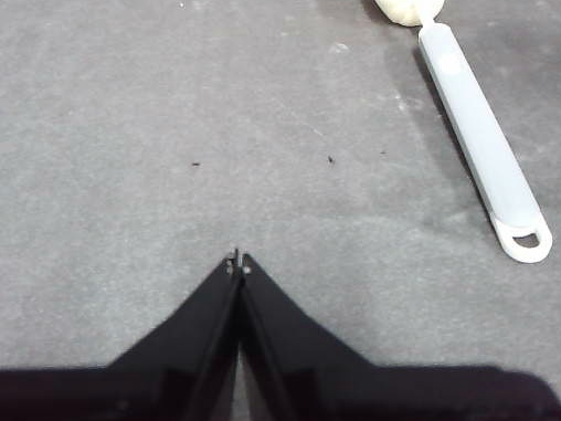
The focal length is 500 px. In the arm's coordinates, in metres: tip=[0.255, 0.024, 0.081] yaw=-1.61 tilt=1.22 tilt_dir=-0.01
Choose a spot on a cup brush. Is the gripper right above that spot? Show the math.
Cup brush: pixel (462, 103)
Spot straight below the gripper: (254, 396)
Offset right in the image ≈ 0.113 m
Offset up in the image ≈ 0.139 m
Image right, in the arm's axes = (cos(yaw), sin(yaw)) = (cos(-1.61), sin(-1.61)) = (-0.039, -0.999)
Image up, in the arm's axes = (-sin(yaw), cos(yaw)) = (0.999, -0.039)
Move = offset right × image right + offset up × image up = 0.113 × (-0.039, -0.999) + 0.139 × (0.999, -0.039) = (0.134, -0.118) m
Goal = tip + move = (0.255, 0.024) + (0.134, -0.118) = (0.389, -0.094) m
Distance to move = √(0.134² + (-0.118)²) = 0.179 m
Lined up (within 0.02 m)? 0.179 ≥ 0.02, so no
